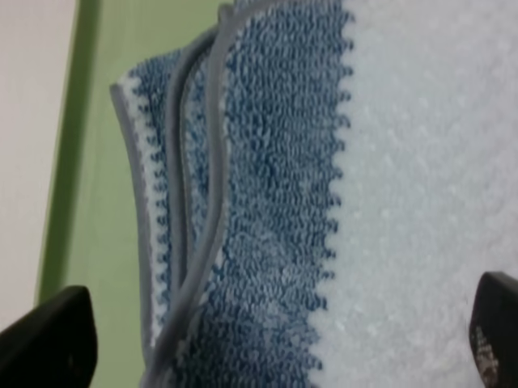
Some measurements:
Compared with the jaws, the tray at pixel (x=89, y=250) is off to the left.
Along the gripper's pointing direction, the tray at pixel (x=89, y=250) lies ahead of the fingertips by 111 mm.
